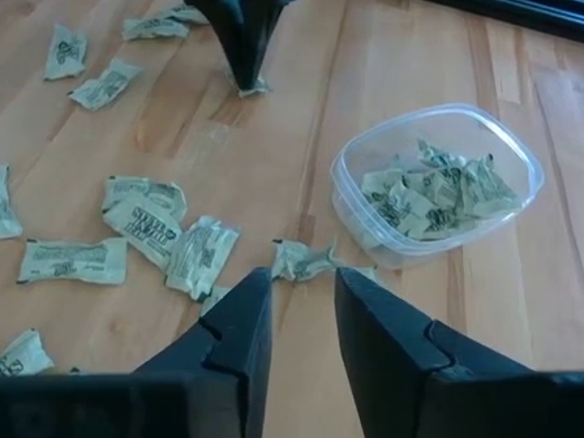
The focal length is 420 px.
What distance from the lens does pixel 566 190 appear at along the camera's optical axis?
36.4cm

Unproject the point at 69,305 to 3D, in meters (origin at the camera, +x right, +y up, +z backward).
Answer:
(-0.126, -0.049, -0.234)

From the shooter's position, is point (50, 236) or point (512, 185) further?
point (512, 185)

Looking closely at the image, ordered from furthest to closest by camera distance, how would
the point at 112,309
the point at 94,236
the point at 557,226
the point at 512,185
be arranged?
1. the point at 557,226
2. the point at 512,185
3. the point at 94,236
4. the point at 112,309

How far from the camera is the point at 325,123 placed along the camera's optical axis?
35.6 centimetres

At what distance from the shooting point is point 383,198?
296 millimetres

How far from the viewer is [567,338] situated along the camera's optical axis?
0.28 m

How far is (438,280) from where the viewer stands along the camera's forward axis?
29.2 centimetres

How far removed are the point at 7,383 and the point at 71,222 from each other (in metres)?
0.26

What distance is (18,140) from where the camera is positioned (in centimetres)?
28.8

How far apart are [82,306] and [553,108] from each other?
452 mm

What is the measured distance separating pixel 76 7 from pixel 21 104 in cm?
13.5

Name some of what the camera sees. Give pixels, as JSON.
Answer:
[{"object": "clear tub", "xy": [436, 183]}]

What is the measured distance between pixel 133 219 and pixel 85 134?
9.0 cm

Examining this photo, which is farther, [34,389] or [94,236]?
[94,236]

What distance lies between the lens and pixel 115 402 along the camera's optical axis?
3.4 centimetres

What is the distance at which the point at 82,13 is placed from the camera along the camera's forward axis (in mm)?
379

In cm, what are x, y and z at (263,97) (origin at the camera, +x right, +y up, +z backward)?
(-2.4, 10.4, -36.0)
